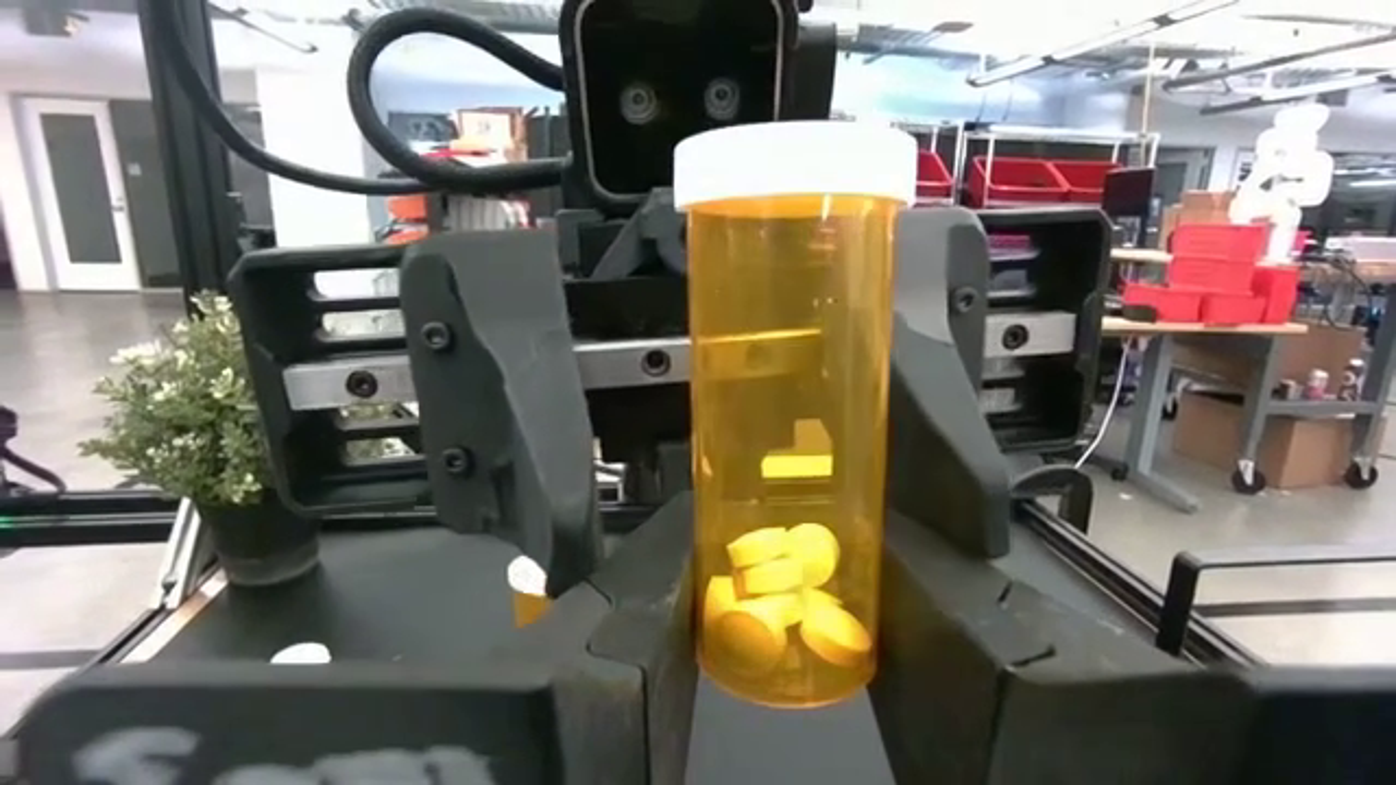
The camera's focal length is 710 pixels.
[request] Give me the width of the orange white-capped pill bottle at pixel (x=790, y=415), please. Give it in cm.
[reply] About 2 centimeters across.
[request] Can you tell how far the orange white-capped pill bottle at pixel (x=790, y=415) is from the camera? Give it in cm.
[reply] It's 8 centimeters away.
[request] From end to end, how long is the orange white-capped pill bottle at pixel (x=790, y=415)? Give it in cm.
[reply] It measures roughly 6 centimeters.
